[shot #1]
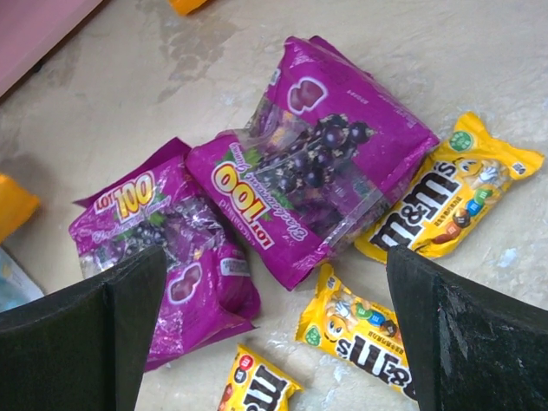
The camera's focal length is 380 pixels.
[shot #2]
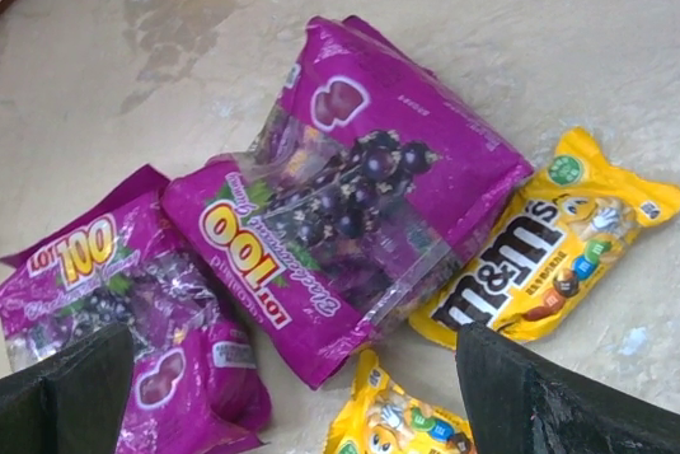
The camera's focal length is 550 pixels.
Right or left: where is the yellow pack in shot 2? Right.
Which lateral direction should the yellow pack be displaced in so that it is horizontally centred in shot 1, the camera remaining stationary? Left.
